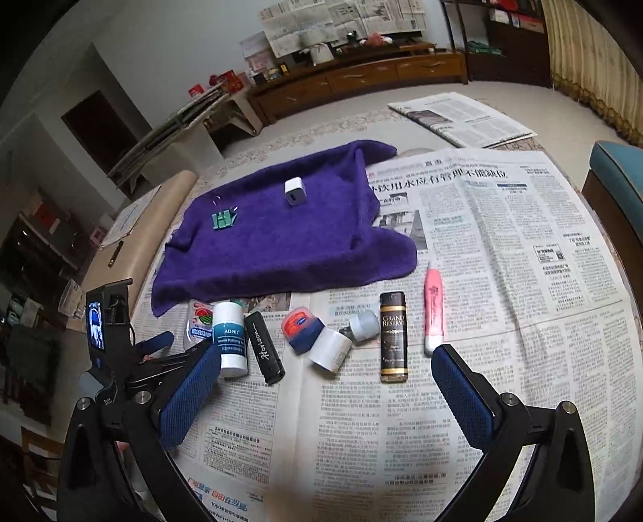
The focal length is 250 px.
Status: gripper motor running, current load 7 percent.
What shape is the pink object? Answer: Long and thin, like a tube
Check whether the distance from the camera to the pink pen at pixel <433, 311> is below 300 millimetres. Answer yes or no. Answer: yes
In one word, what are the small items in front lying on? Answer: Newspaper
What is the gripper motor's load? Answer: 7 percent
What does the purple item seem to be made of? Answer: It seems to be made of soft fabric.
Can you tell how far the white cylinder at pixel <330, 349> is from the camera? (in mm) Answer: 192
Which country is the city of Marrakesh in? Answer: Morocco
